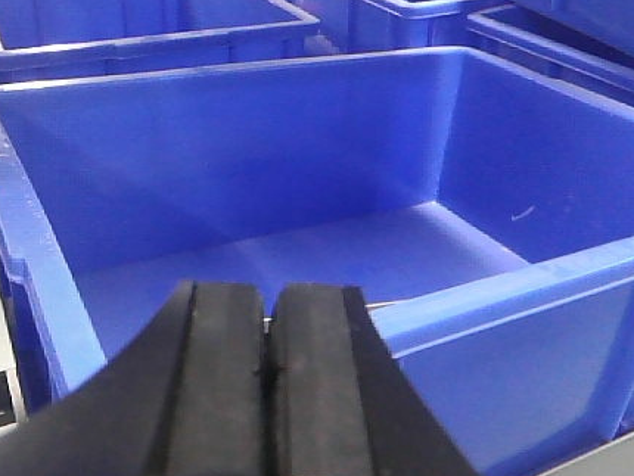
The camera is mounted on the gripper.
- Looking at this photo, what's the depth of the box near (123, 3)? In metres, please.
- Roughly 1.050 m from the viewpoint.
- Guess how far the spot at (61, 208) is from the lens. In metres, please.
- 0.578 m.
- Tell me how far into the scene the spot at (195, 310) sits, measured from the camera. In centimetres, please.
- 10.8 cm or so.
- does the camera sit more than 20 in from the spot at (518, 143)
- Yes
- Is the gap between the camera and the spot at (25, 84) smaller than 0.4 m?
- No
